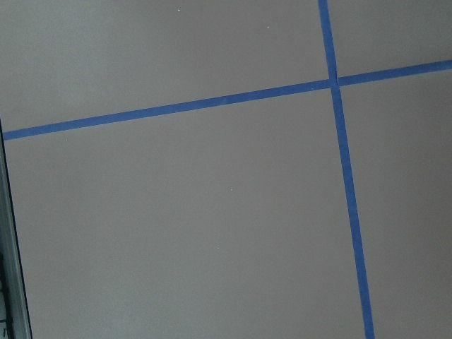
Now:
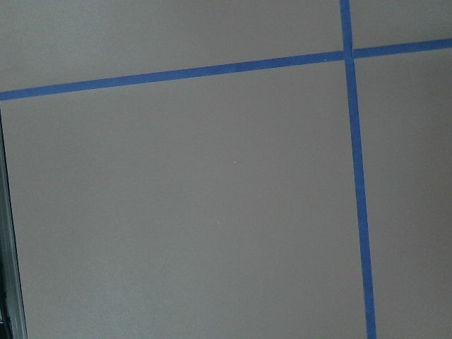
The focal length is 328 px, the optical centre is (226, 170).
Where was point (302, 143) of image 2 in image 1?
[295, 168]
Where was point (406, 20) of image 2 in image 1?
[387, 48]
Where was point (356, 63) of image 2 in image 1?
[341, 91]
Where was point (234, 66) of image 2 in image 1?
[226, 98]
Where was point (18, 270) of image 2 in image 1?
[26, 304]
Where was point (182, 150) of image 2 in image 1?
[180, 180]
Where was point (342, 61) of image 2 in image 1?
[328, 89]
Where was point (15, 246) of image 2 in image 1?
[22, 279]
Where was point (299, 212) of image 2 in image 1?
[295, 235]
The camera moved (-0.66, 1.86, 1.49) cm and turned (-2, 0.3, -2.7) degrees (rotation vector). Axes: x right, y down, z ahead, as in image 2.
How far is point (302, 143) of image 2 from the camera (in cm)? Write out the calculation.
In image 1: (295, 168)
Lens distortion: small
With the camera's turn undone = (295, 168) rotated by (2, -0.3, 2.7) degrees = (294, 160)
Shift in y = 160 − 143 = 17 px
Pixels from centre = 160 − 170 = -10 px
Depth = (focal length × move down − pixels from centre × move ahead) ÷ shift = (328 × 1.86 − (-10) × 1.49) ÷ 17 = (610.08 − (-14.9)) ÷ 17 = 624.98 ÷ 17 = 36.8 cm
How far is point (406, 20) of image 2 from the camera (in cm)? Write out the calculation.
In image 1: (387, 48)
Lens distortion: small
With the camera's turn undone = (387, 48) rotated by (2, -0.3, 2.7) degrees = (393, 43)
Shift in y = 43 − 20 = 23 px
Pixels from centre = 43 − 170 = -127 px
Depth = (focal length × move down − pixels from centre × move ahead) ÷ shift = (328 × 1.86 − (-127) × 1.49) ÷ 23 = (610.08 − (-189.23)) ÷ 23 = 799.31 ÷ 23 = 34.8 cm
